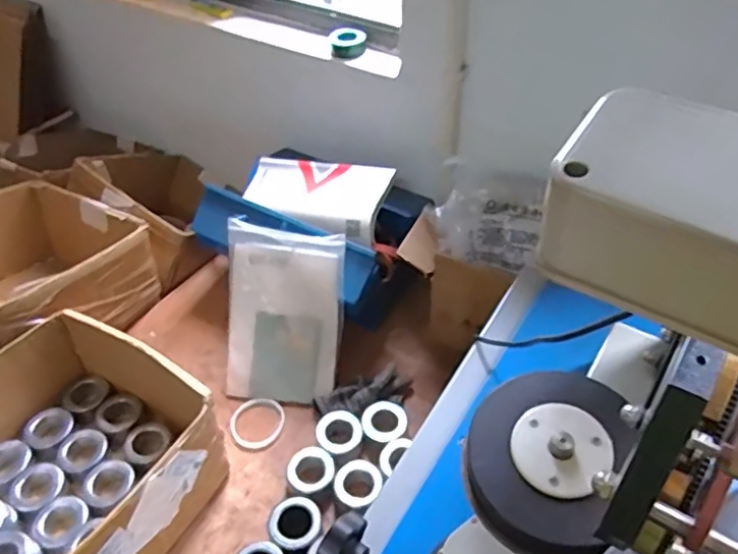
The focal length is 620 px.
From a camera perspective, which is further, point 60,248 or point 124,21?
point 124,21

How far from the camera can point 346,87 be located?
112.2 cm

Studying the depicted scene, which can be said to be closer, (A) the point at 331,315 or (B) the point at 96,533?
(B) the point at 96,533

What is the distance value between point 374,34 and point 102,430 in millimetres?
778

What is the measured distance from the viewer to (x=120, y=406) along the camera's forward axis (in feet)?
3.116

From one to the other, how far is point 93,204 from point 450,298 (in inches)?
26.45

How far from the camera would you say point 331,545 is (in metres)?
0.570

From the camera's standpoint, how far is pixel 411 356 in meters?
1.061

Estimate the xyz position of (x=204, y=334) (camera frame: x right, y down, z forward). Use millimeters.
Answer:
(-292, 102, 1096)

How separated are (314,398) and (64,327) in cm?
38.7

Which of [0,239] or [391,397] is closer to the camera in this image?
[391,397]

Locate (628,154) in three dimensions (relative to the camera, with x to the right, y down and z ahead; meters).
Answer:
(0.060, -0.029, 0.144)

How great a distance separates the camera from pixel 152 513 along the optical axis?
2.465 ft

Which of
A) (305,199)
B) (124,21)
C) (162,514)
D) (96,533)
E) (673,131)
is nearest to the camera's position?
(673,131)

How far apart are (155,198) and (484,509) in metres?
1.149

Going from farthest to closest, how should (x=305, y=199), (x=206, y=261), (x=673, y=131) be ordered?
(x=206, y=261)
(x=305, y=199)
(x=673, y=131)

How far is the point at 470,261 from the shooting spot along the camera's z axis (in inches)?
36.95

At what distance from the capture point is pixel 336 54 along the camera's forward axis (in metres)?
1.062

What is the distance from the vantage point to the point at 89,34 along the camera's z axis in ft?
4.827

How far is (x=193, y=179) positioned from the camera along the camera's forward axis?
1.430 m

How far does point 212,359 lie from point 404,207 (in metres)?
0.418

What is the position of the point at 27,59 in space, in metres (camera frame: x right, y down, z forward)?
(-0.809, -0.516, 1.471)

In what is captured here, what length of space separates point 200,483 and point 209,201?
48.3 cm
